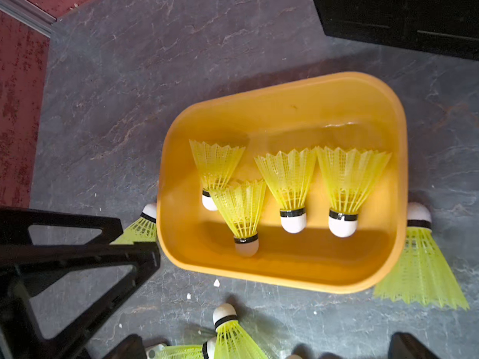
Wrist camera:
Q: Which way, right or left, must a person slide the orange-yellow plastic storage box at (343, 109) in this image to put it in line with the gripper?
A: Left.
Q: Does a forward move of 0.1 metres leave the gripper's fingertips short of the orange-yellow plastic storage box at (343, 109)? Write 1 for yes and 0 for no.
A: 1
